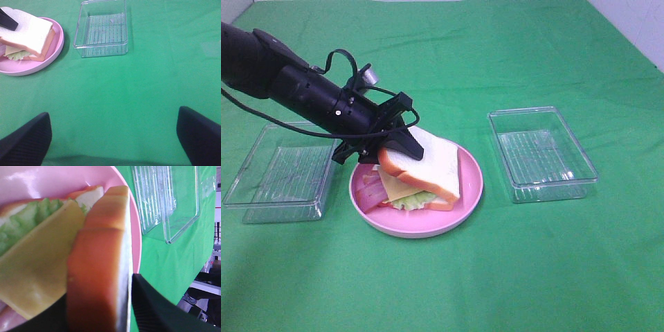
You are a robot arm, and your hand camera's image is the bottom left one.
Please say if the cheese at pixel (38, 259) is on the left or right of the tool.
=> left
